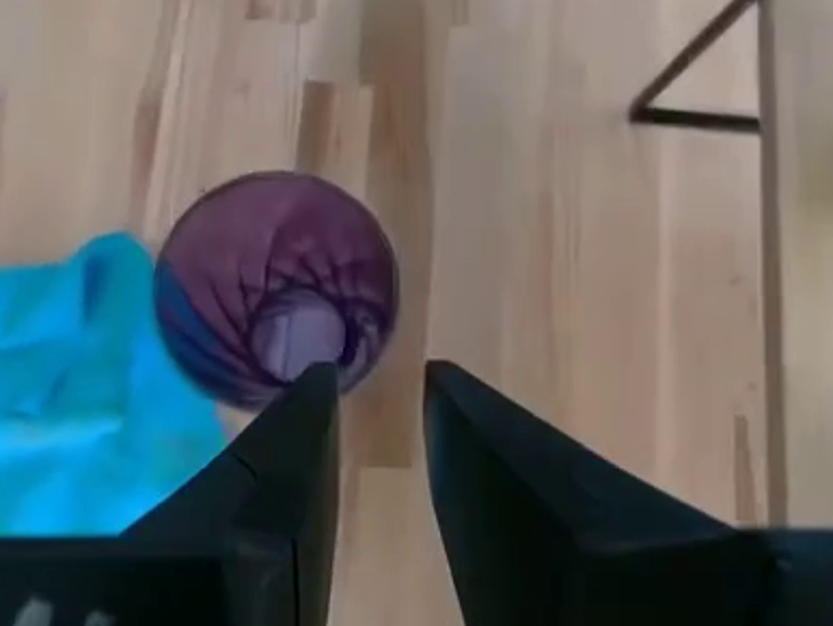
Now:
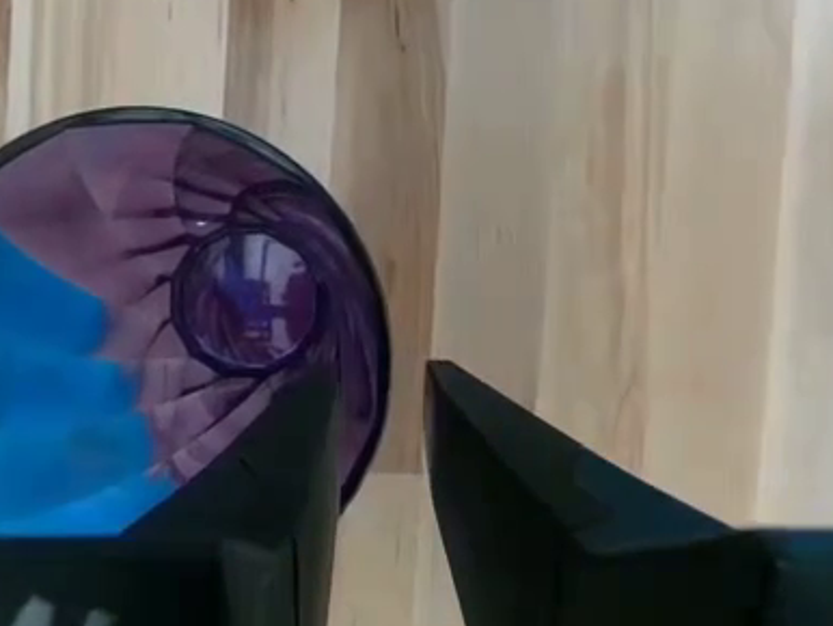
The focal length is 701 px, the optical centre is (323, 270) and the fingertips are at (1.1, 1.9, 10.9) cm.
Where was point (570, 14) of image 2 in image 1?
[515, 162]
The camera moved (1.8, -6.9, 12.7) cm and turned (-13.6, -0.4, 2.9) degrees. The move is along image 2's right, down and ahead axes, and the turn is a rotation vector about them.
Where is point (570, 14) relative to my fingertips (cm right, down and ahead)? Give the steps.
In image 1: (515, 162)
Lens distortion: small
Corrected for the turn = (515, 162) rotated by (13.6, 0.4, -2.9) degrees = (523, -29)
Disparity in x = 523 - 570 = -47 px
Pixels from centre = 523 - 323 = 200 px
Depth = (focal length × move right - pixels from centre × move ahead) / disparity = (701 × 1.8 - 200 × 12.7) / (-47) = (1261.8 - 2540) / (-47) = -1278.2 / (-47) = 27.2 cm
Right of the camera = (x - centre x) × depth / focal length = (570 - 323) × 27.2 / 701 = 9.6 cm
Down from the camera = (y - centre y) × depth / focal length = (14 - 270) × 27.2 / 701 = -9.9 cm
From the fingertips = (right, down, depth) - fingertips = (9.6, -9.9, 27.2) - (1.1, 1.9, 10.9) = (8.5, -11.8, 16.3) cm
Between the fingers? no
